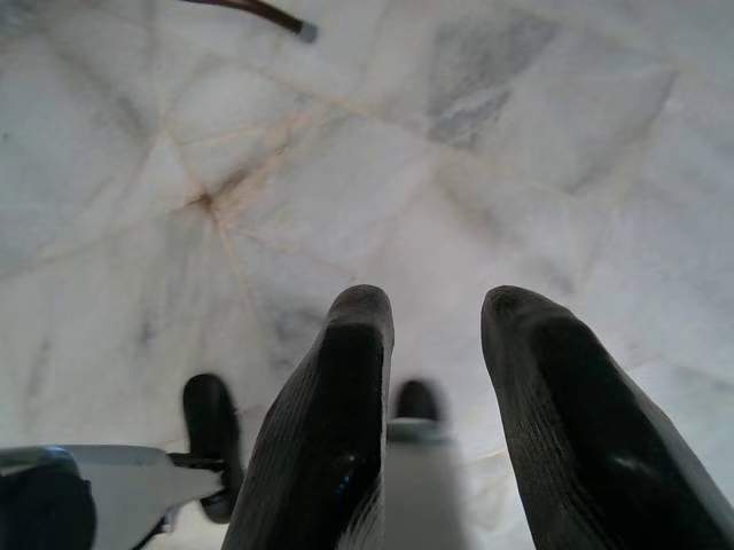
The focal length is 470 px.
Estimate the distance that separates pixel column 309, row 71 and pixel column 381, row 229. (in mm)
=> Roughly 278 millimetres in a straight line.
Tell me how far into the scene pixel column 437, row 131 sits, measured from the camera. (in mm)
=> Estimated at 677 millimetres.
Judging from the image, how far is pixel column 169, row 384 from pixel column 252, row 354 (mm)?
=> About 129 millimetres apart.
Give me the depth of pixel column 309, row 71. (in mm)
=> The depth is 711 millimetres.
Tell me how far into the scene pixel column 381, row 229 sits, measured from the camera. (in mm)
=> I'd say 664 millimetres.
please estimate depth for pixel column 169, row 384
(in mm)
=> It's 657 millimetres away.
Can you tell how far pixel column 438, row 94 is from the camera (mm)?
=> The camera is 686 millimetres from pixel column 438, row 94.
